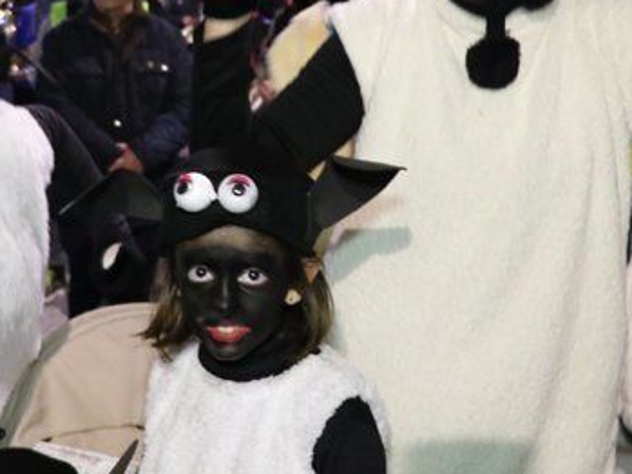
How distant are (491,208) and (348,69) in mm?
354

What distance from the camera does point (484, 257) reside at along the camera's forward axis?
95.3 inches

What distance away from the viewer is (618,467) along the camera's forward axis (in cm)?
323

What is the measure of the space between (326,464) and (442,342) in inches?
11.6

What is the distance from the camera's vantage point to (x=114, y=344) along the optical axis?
3.03 metres

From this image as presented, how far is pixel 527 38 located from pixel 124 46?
409cm

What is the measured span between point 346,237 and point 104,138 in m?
3.28

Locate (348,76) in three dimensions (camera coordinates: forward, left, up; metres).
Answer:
(2.53, -0.06, 0.28)

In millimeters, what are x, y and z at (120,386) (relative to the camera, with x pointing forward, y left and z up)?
(3005, 404, -308)

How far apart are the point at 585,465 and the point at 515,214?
1.46 ft

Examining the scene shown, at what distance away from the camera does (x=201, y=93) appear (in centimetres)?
245

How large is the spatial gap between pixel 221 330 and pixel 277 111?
427 mm

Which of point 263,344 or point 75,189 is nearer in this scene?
point 263,344

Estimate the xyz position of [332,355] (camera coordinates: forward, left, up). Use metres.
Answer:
(2.42, -0.03, -0.20)

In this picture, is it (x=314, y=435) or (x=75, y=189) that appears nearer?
(x=314, y=435)

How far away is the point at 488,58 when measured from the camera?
2.41 meters

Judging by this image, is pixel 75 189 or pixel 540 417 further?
pixel 75 189

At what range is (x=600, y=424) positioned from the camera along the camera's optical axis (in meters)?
2.49

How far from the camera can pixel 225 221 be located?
7.59 feet

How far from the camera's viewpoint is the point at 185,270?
2.36m

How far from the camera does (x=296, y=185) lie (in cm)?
235
